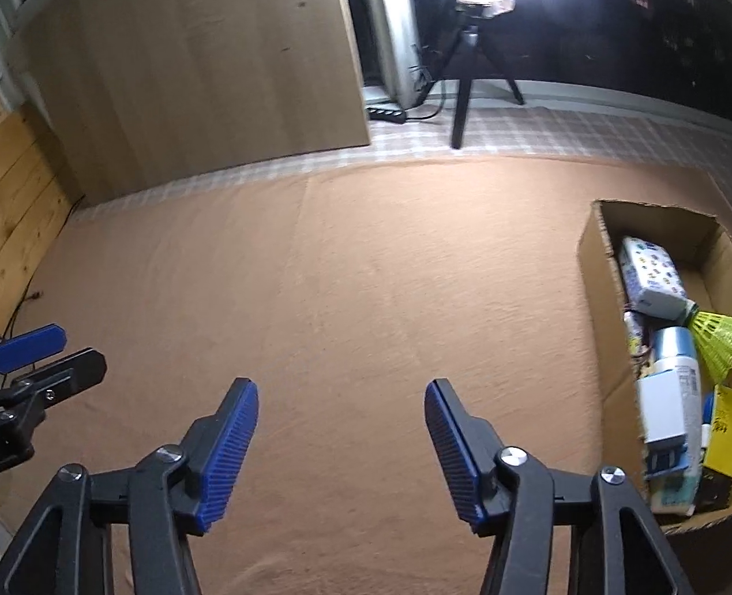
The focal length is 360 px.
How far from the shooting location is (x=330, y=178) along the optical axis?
0.400 metres

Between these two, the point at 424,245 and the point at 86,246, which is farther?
the point at 86,246

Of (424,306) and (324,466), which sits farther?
(424,306)

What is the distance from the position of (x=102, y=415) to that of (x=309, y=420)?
217 millimetres

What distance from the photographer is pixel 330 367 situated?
0.870 feet

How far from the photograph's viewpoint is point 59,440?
24.9 centimetres

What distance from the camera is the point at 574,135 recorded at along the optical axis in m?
0.395

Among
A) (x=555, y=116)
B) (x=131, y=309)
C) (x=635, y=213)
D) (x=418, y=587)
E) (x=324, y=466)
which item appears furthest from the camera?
(x=555, y=116)

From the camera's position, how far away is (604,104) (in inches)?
17.50

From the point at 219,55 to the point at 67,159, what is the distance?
1.389 feet

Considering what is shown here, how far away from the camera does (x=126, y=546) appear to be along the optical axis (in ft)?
0.608

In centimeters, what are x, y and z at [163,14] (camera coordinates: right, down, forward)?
(-28.4, -41.5, 32.8)

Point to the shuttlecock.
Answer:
(722, 341)

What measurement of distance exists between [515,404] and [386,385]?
94mm

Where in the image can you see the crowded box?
(727,272)

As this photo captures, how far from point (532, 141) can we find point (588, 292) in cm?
24.2

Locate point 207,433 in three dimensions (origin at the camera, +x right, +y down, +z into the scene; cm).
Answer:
(-4.0, 3.5, 8.1)

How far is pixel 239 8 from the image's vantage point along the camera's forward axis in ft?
1.099

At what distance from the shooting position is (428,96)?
491 millimetres
